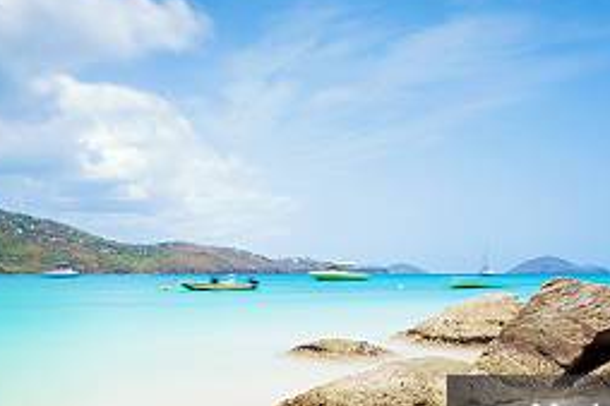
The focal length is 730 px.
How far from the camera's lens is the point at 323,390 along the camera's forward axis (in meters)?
14.0

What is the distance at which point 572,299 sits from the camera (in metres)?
14.1

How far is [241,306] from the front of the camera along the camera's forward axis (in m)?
62.6

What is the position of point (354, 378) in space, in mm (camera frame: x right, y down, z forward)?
(973, 3481, 13950)

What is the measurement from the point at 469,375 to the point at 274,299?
213 ft

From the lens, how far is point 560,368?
12911 millimetres

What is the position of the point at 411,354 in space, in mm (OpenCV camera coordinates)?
(4115, 5883, 27345)

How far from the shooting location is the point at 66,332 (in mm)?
37484

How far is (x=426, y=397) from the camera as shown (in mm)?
12333

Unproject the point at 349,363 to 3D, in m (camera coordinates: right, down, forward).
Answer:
(1.56, 5.68, 24.82)

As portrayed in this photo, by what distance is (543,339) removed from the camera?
44.1 feet

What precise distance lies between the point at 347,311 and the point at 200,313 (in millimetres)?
12563

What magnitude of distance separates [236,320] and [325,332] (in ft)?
31.1

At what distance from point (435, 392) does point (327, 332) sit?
26078 mm

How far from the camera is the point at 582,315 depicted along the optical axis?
13647 millimetres

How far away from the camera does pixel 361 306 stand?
66844 mm
